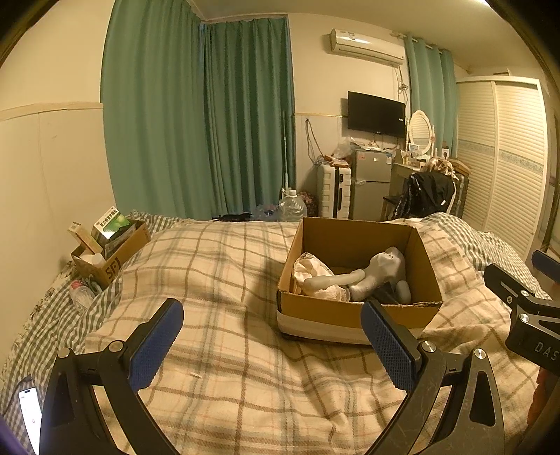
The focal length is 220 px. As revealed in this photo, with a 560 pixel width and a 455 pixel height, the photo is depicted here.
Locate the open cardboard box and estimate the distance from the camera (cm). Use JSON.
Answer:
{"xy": [354, 315], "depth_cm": 23.0}

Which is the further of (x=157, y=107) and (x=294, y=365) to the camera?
(x=157, y=107)

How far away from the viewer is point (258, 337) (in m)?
0.265

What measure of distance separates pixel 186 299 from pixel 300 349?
0.594ft

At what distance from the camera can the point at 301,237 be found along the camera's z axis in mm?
386

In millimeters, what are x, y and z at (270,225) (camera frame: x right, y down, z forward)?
(-4, -38, 560)

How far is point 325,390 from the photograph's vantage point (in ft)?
0.633

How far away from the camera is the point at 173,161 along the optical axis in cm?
132.5

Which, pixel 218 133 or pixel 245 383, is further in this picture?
pixel 218 133

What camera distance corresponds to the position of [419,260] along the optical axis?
0.291 metres

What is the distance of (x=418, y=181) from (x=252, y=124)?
1.723m

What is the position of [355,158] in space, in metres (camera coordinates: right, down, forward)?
(0.787, -0.772, 1.820)

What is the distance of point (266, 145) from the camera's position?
2.172 meters

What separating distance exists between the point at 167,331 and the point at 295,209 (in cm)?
172.1

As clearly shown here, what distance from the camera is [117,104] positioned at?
640 millimetres

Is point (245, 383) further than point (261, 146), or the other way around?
point (261, 146)

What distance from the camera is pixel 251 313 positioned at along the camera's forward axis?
298mm

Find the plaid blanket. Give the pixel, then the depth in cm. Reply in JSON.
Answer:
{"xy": [245, 350], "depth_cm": 23.3}

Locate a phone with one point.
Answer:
[30, 417]

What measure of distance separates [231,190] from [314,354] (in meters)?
2.281
